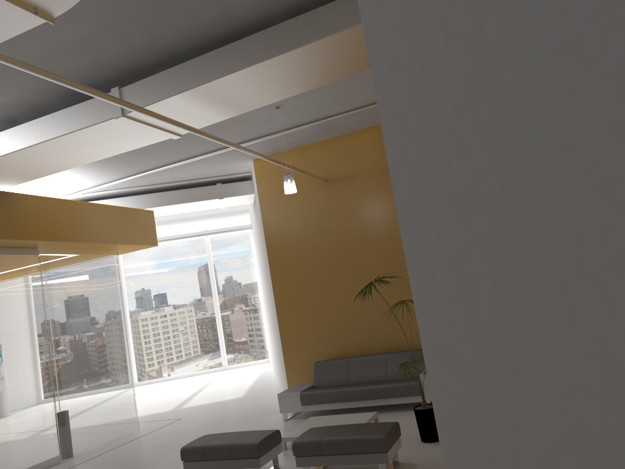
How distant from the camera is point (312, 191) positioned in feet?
31.4

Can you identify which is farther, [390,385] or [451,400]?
[390,385]

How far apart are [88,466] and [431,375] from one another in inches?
291

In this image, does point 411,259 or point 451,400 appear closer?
point 451,400

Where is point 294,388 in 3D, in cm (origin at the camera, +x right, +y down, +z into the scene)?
(-29, 250, 878)

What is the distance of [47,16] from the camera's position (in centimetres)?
389

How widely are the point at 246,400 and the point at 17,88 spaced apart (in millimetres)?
7325

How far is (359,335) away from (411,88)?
7886 millimetres

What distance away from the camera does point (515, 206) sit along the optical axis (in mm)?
1074

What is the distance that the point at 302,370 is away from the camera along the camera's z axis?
374 inches

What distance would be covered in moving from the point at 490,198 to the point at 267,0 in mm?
4291

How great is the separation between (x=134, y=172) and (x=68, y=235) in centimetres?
170

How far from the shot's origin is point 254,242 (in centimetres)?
1497

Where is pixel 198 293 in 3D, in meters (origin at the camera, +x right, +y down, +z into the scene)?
(-3.70, 1.90, 17.50)

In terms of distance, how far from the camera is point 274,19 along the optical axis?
5.23 m

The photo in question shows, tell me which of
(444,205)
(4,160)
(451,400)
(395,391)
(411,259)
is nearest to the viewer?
(444,205)

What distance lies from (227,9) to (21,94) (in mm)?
2655

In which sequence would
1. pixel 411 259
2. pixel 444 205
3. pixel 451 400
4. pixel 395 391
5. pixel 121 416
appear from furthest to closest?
pixel 121 416 > pixel 395 391 > pixel 411 259 > pixel 451 400 > pixel 444 205

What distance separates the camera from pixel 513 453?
124 cm

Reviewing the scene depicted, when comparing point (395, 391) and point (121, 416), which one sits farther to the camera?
point (121, 416)

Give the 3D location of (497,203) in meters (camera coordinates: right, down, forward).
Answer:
(0.39, -0.07, 1.15)

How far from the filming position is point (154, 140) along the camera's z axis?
21.7 ft

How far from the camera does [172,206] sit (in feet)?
36.1
